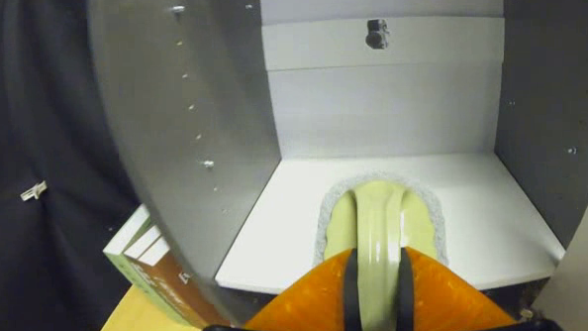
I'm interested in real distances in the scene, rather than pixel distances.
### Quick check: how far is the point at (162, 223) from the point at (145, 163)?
~5.9 cm

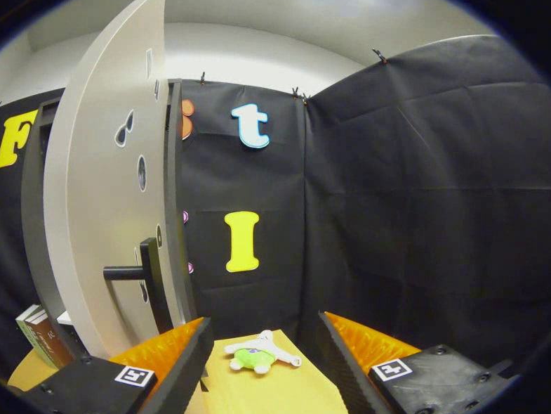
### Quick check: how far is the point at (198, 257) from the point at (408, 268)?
~88.8 cm

